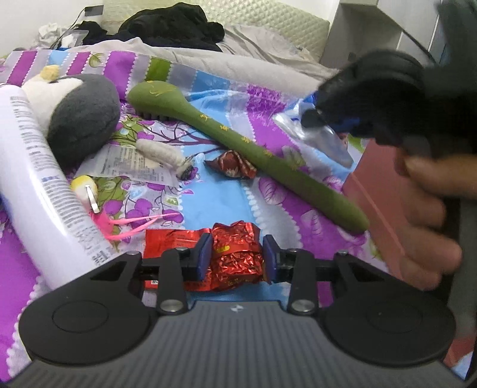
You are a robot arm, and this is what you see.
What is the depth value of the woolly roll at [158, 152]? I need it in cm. approx. 25.9 cm
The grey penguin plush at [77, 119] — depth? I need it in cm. approx. 18.6 cm
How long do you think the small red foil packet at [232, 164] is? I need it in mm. approx. 53 mm
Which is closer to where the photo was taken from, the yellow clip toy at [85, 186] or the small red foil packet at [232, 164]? the yellow clip toy
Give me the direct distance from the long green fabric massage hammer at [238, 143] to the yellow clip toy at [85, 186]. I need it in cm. approx. 20.8 cm
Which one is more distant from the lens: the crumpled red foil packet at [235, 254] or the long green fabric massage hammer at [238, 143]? the long green fabric massage hammer
